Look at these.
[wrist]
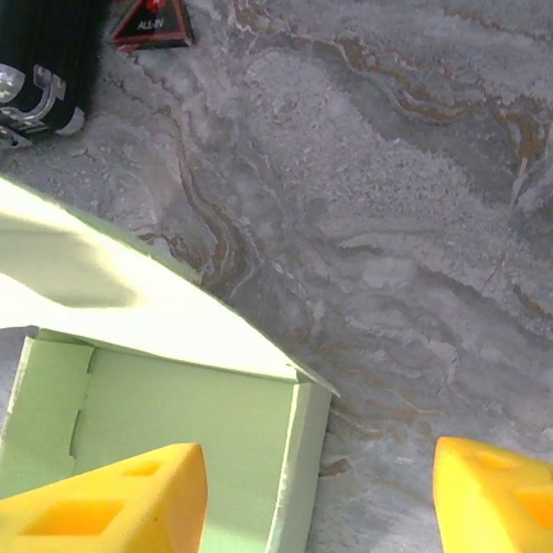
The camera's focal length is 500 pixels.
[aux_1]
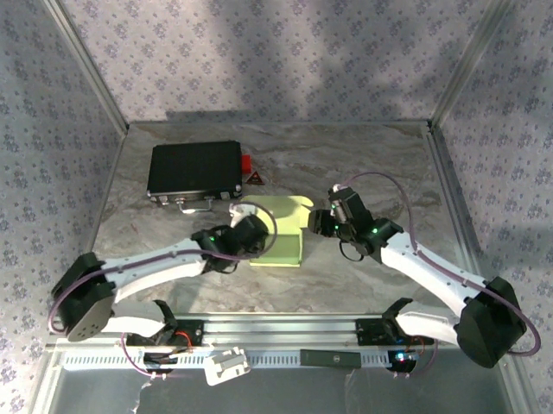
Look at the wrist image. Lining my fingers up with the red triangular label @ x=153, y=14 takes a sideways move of 10.2 cm left.
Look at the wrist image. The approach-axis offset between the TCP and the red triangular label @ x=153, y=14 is 28.5 cm.
